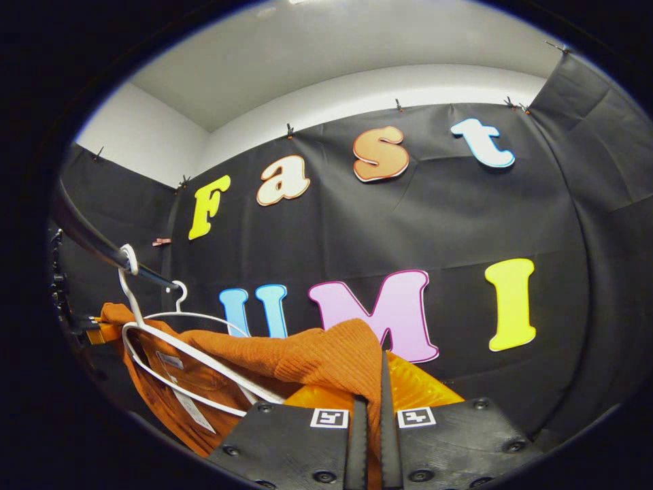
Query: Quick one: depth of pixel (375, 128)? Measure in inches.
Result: 29.2
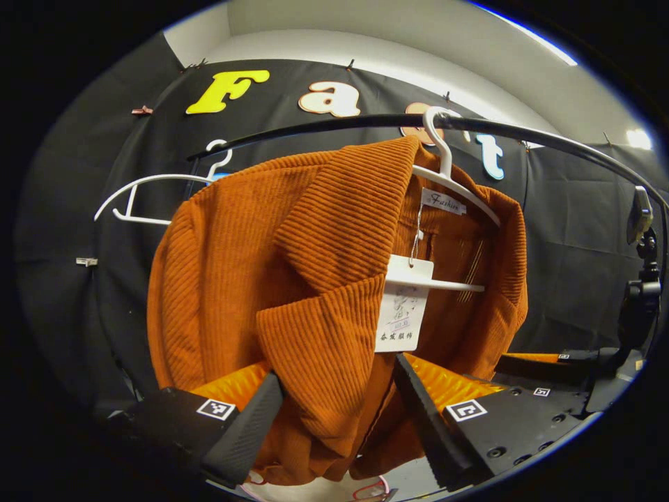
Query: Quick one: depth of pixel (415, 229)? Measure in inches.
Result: 6.6
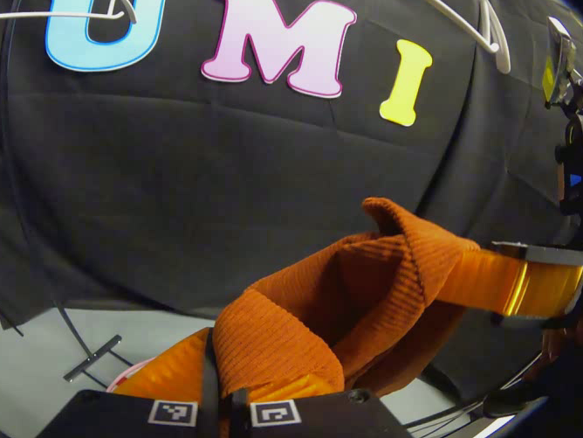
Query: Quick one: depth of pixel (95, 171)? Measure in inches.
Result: 20.4
